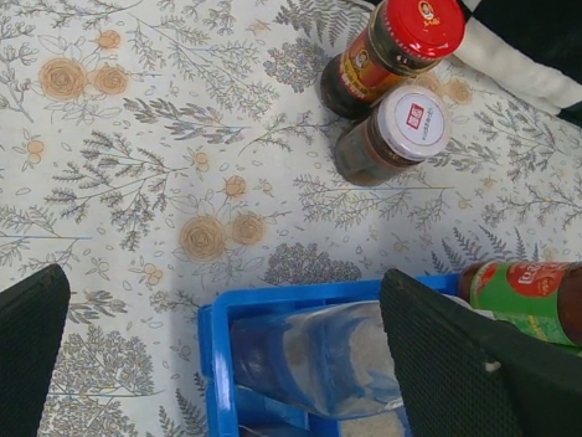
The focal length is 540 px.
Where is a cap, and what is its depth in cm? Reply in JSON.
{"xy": [411, 112], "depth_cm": 42.2}
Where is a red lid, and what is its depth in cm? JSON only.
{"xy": [422, 10], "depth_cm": 39.7}
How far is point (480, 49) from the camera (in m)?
0.531
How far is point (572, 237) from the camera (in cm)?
55.5
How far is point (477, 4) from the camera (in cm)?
52.5
